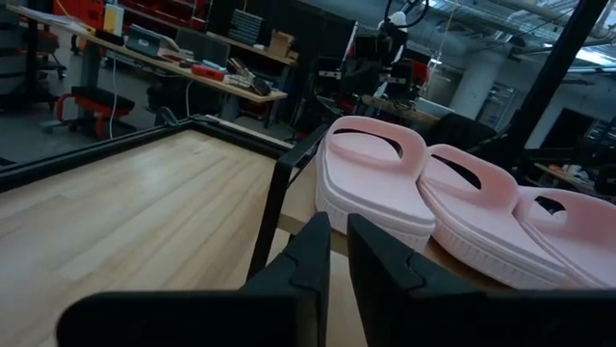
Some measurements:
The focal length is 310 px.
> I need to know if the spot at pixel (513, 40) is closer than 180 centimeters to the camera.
no
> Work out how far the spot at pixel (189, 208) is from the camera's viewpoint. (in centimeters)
45.6 centimeters
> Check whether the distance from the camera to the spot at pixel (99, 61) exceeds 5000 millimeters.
no
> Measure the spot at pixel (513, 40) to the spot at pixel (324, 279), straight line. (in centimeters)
546.6 centimeters
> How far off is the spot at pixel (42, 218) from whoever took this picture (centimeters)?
34.3 centimeters
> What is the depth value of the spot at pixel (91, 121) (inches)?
100.3 inches
